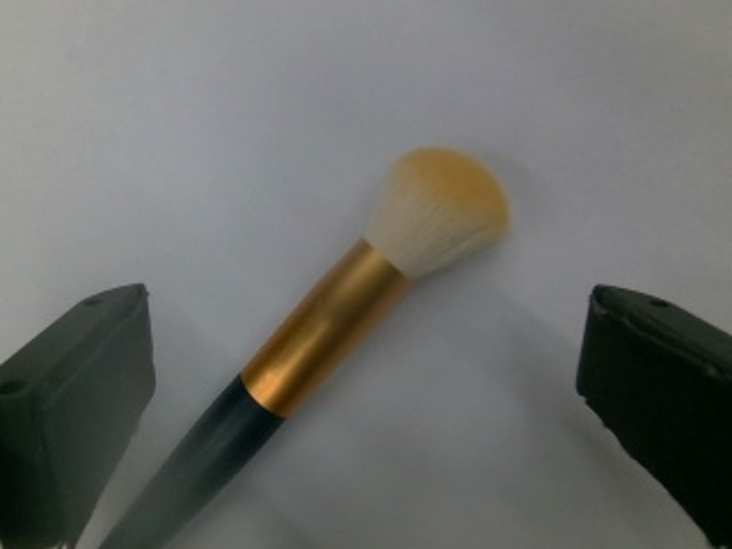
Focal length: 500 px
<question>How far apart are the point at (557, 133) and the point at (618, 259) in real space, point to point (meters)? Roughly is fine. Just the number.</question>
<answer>0.04</answer>
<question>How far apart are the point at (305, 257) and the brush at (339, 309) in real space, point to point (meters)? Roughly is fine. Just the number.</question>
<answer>0.03</answer>
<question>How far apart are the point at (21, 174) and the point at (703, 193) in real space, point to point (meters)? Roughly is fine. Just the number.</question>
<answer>0.19</answer>
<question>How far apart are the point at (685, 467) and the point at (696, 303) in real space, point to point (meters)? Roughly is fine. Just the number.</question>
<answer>0.07</answer>
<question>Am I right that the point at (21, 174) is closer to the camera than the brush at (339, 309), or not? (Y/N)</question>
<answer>N</answer>
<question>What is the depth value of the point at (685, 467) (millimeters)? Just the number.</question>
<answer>74</answer>
